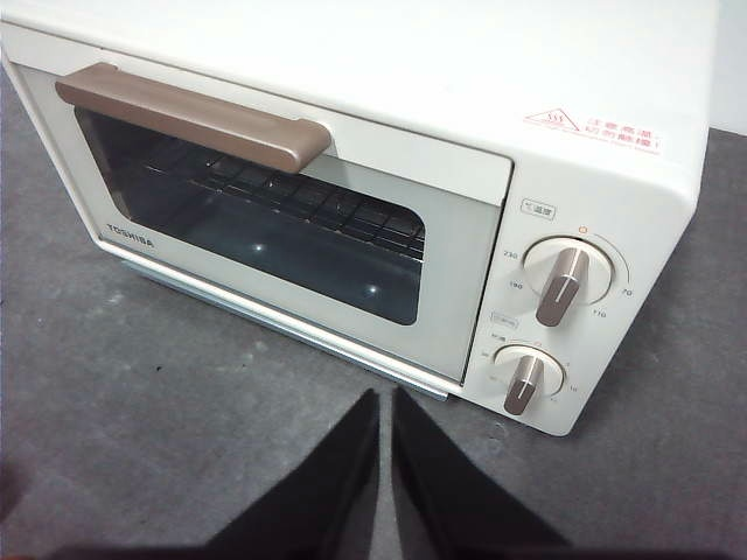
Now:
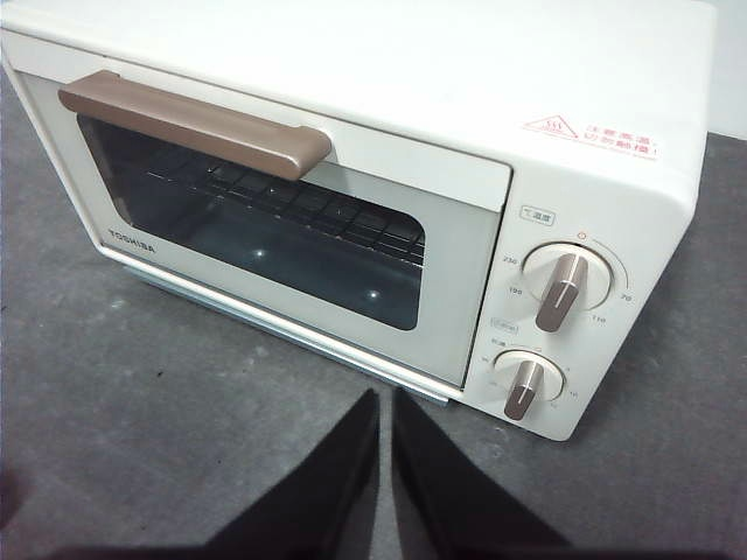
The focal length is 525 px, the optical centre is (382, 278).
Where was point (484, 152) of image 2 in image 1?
[485, 145]
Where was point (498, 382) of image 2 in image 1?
[498, 376]
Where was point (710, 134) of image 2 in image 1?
[712, 129]
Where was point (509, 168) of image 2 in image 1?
[510, 161]
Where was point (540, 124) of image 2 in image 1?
[542, 117]
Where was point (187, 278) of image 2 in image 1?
[186, 272]
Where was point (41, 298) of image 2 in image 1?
[39, 292]
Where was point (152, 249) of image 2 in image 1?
[150, 243]
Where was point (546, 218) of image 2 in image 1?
[547, 212]
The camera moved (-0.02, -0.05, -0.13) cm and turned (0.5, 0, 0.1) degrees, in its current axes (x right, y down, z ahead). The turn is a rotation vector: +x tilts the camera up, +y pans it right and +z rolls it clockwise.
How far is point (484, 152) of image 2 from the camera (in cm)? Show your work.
In image 1: (485, 145)
Lens distortion: small
With the camera's turn undone = (485, 145) rotated by (-0.5, 0, -0.1) degrees = (485, 150)
Shift in y = 150 - 152 = -2 px, too small to triangulate
Depth by eye: about 20.3 cm
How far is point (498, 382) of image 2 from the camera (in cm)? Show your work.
In image 1: (498, 376)
Lens distortion: small
With the camera's turn undone = (498, 376) rotated by (-0.5, 0, -0.1) degrees = (498, 381)
Shift in y = 381 - 382 = -1 px, too small to triangulate
Depth by eye: about 28.6 cm
